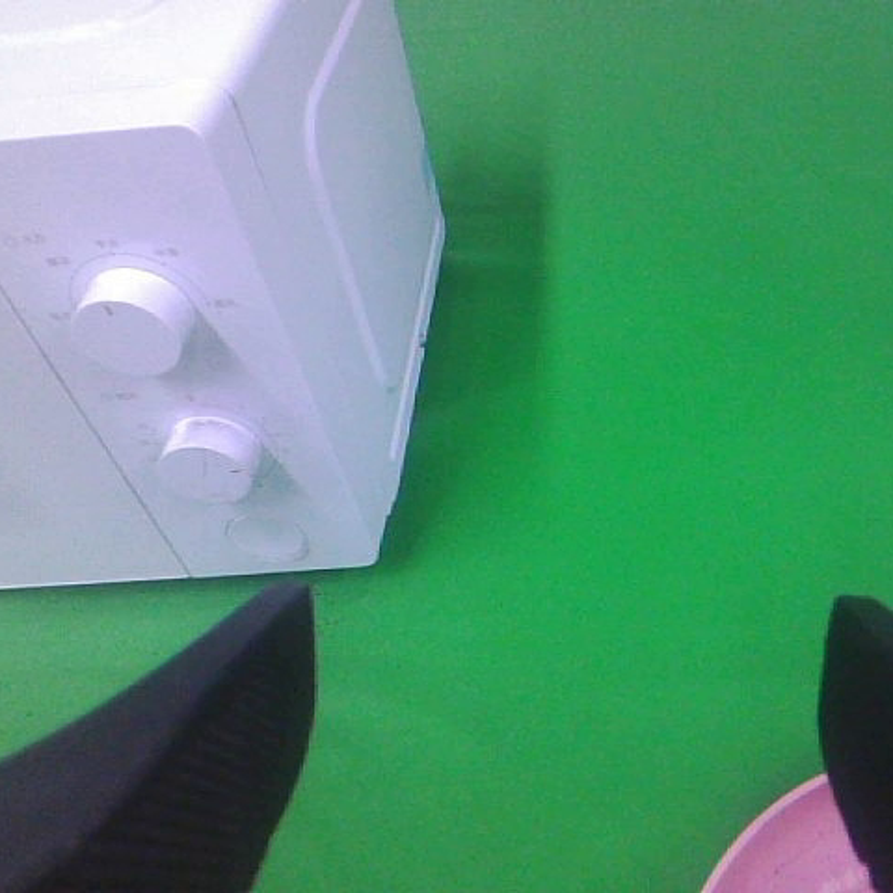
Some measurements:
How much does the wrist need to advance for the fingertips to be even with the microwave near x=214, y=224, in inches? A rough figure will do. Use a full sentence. The approach-axis offset between the TCP and the microwave near x=214, y=224 is 9 inches.
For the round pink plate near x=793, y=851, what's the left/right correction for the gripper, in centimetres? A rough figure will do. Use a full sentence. With respect to the gripper tips, the lateral displacement of the round pink plate near x=793, y=851 is 8 centimetres right.
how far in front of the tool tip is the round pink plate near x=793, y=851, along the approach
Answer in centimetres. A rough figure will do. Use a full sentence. Counting only the direction the gripper points, the round pink plate near x=793, y=851 is ahead of the jaw tips by 16 centimetres.
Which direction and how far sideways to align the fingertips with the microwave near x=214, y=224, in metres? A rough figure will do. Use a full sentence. Measured sideways from the fingers, the position of the microwave near x=214, y=224 is 0.12 metres left.
